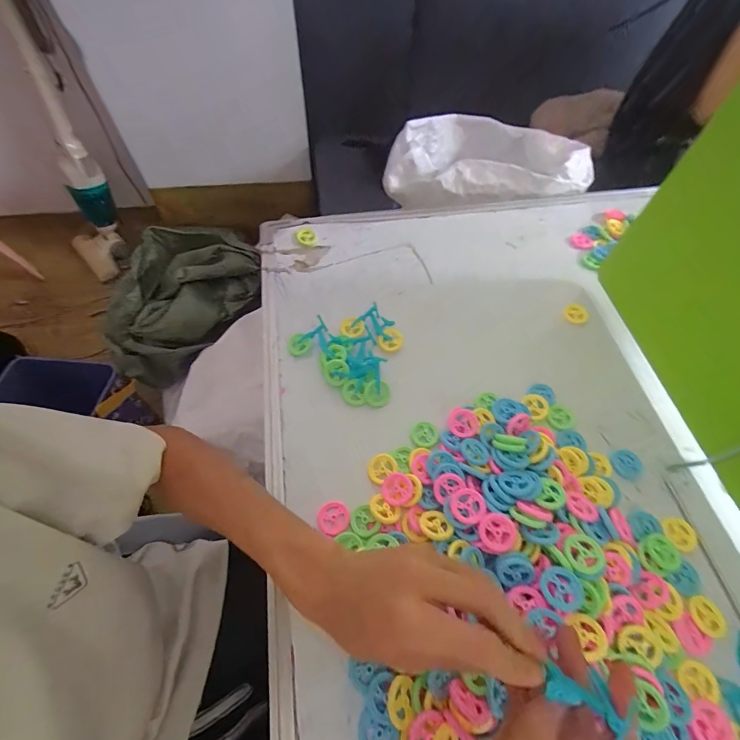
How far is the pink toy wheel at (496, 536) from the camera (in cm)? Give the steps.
Endpoints: (477, 533), (519, 533)
Real size ≈ 3.5 cm
Apparent size = 519 - 477 = 42 px
Focal length ≈ 360 px
Distance from the camera = focal length * real size / apparent size = 360 * 3.5 / 42 = 30.0 cm
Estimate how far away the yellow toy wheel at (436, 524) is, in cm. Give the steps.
Endpoints: (419, 526), (452, 527)
Real size ≈ 3.0 cm
Apparent size = sqrt((452 - 419)^2 + (527 - 526)^2) = 33 px
Distance from the camera = focal length * real size / apparent size = 360 * 3.0 / 33 = 32.7 cm
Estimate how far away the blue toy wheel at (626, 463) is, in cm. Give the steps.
Endpoints: (614, 452), (639, 477)
Real size ≈ 3.7 cm
Apparent size = sqrt((639 - 614)^2 + (477 - 452)^2) = 35 px
Distance from the camera = focal length * real size / apparent size = 360 * 3.7 / 35 = 38.1 cm
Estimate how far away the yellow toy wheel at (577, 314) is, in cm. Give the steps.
Endpoints: (563, 314), (589, 314)
Real size ≈ 3.4 cm
Apparent size = 589 - 563 = 26 px
Distance from the camera = focal length * real size / apparent size = 360 * 3.4 / 26 = 47.1 cm
